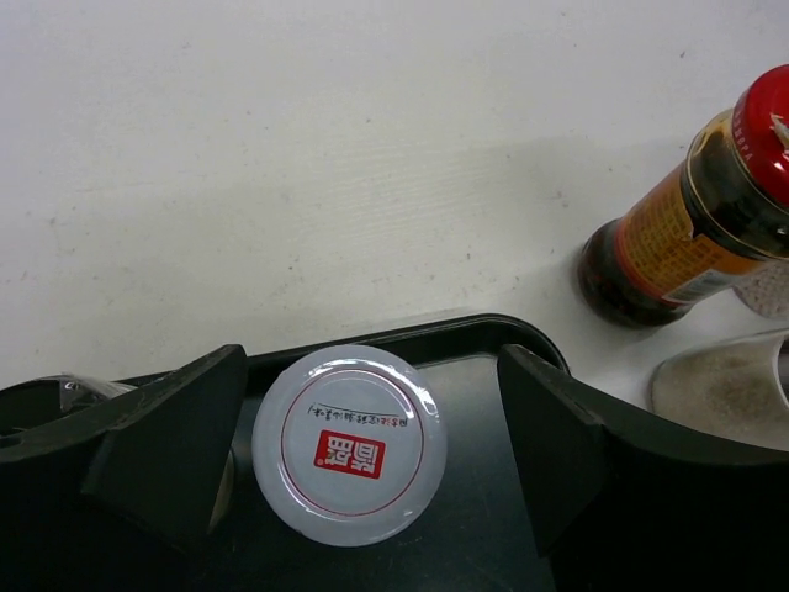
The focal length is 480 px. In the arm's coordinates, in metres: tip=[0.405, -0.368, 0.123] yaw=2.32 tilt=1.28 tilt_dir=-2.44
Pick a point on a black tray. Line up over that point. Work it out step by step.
Black tray: pixel (470, 543)
Where the gripper would land: (366, 364)
Gap right in the image ≈ 0.060 m
Gap up in the image ≈ -0.060 m
Image right, in the arm's axes = (cos(yaw), sin(yaw)) = (cos(2.32), sin(2.32)) = (-0.681, 0.732)
Image up, in the arm's axes = (-sin(yaw), cos(yaw)) = (-0.732, -0.681)
Move = gap right × image right + gap up × image up = 0.060 × (-0.681, 0.732) + (-0.060) × (-0.732, -0.681) = (0.003, 0.085) m
New position = tip + move = (0.405, -0.368) + (0.003, 0.085) = (0.408, -0.283) m
Length of the move = √(0.003² + 0.085²) = 0.085 m
Already lined up (within 0.02 m)? 0.085 ≥ 0.02, so no
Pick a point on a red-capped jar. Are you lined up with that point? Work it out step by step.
Red-capped jar: pixel (710, 227)
Where the gripper would land: (366, 364)
Gap right in the image ≈ 0.136 m
Gap up in the image ≈ 0.058 m
Image right, in the arm's axes = (cos(yaw), sin(yaw)) = (cos(2.32), sin(2.32)) = (-0.681, 0.732)
Image up, in the arm's axes = (-sin(yaw), cos(yaw)) = (-0.732, -0.681)
Move = gap right × image right + gap up × image up = 0.136 × (-0.681, 0.732) + 0.058 × (-0.732, -0.681) = (-0.135, 0.060) m
New position = tip + move = (0.405, -0.368) + (-0.135, 0.060) = (0.270, -0.308) m
Length of the move = √((-0.135)² + 0.060²) = 0.148 m
Lined up (within 0.02 m)? 0.148 ≥ 0.02, so no
